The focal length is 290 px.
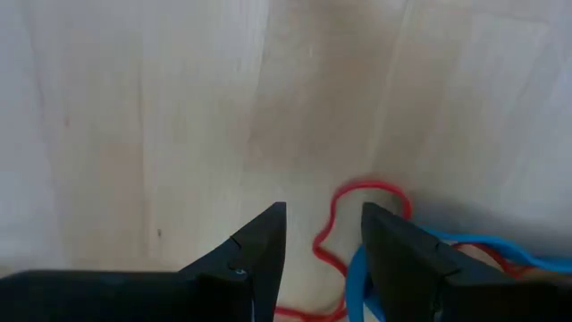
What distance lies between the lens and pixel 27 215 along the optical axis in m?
0.158

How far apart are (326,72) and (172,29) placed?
62 mm

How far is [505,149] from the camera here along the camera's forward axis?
0.116 meters

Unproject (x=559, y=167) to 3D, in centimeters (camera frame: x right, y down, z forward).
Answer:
(10.9, 0.2, 11.6)

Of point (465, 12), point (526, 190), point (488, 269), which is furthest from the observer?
point (526, 190)

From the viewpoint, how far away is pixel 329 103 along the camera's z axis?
116 millimetres

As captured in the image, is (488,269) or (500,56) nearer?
(488,269)

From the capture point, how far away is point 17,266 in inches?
6.90

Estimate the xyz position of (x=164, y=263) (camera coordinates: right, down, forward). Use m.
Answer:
(-0.070, 0.056, 0.161)

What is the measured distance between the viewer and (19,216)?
15.9 cm

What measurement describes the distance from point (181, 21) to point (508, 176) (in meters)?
0.146

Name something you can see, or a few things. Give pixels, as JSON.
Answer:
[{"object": "red band", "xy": [358, 201]}, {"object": "blue band", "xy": [487, 242]}]

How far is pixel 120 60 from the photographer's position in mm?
119

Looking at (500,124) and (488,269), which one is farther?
(500,124)

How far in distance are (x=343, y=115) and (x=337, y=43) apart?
28 millimetres

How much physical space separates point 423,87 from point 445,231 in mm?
68

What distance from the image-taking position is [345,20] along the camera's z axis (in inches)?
4.08

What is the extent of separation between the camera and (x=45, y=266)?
17.3cm
